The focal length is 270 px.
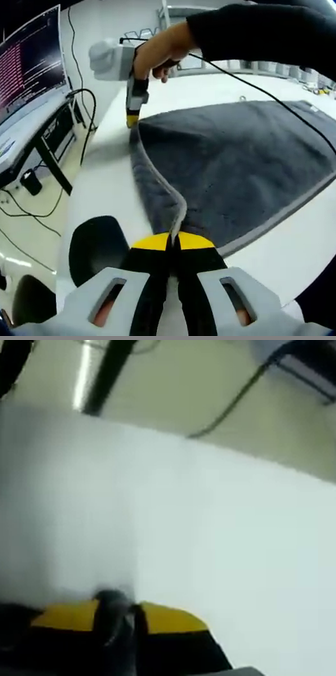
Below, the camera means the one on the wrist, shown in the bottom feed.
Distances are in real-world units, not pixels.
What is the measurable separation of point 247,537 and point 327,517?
0.12 meters

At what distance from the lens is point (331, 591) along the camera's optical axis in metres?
0.23

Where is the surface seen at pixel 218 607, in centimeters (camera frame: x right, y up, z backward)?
(3.2, -6.0, -15.7)

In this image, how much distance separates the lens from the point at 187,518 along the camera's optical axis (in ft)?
0.52

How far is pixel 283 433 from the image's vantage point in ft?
5.28

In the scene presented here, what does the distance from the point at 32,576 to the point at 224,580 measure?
0.360 feet

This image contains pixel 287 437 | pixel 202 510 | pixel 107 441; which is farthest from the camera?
pixel 287 437

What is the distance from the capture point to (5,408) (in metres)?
0.12

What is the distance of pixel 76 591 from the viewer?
4.74 inches

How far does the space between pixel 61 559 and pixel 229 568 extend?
0.332ft

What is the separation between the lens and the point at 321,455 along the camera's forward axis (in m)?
1.81

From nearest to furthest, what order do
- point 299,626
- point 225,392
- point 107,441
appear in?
point 107,441, point 299,626, point 225,392

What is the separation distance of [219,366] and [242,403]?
0.26 metres

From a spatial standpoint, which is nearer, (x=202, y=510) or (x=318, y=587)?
(x=202, y=510)

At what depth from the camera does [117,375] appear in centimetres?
36.0

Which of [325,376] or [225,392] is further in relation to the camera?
[325,376]

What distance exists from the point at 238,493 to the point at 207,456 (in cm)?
3.3

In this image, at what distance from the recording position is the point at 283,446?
157.8 cm

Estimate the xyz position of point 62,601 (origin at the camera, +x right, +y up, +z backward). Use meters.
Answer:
(-0.047, -0.045, -0.116)

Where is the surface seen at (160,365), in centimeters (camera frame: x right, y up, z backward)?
(-1.4, 70.3, -122.4)

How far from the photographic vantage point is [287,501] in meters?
0.21

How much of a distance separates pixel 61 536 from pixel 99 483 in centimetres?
3.4

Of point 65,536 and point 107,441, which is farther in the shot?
point 107,441
